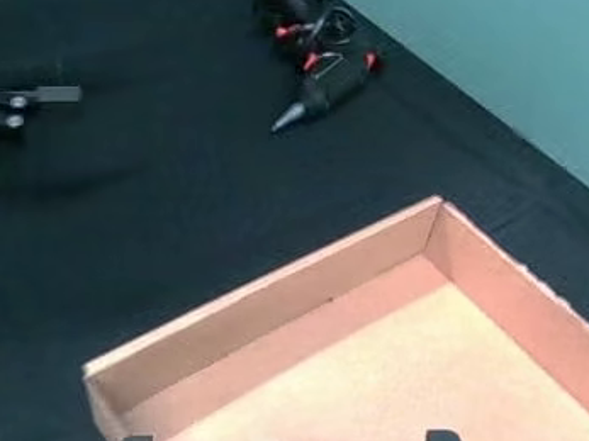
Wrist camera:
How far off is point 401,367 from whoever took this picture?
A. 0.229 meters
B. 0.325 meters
B. 0.325 meters
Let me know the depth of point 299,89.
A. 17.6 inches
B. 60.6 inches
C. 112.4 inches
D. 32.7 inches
A. 17.6 inches
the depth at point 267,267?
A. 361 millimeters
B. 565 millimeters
A. 361 millimeters
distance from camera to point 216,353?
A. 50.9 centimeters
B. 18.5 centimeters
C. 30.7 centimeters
C. 30.7 centimeters
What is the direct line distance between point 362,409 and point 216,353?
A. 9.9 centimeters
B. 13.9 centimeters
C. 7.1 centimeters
C. 7.1 centimeters
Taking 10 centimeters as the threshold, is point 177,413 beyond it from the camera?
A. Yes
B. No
A. Yes
